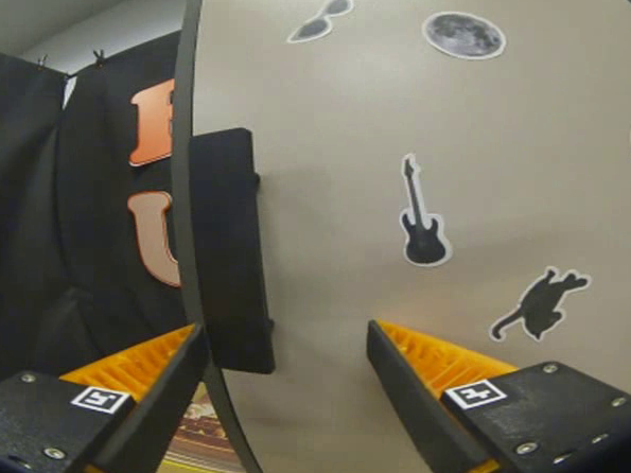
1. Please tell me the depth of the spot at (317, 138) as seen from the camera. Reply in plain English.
Approximately 16.4 cm.
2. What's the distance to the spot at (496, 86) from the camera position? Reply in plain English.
The depth is 14.7 cm.
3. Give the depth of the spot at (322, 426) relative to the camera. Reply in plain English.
The camera is 16.9 cm from the spot at (322, 426).
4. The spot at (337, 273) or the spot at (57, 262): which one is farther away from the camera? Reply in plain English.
The spot at (57, 262) is deeper.
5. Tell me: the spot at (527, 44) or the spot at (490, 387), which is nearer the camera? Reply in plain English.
Pretty sure it's the spot at (490, 387).
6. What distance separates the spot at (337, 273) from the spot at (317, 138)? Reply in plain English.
About 7.7 cm, straight-line.
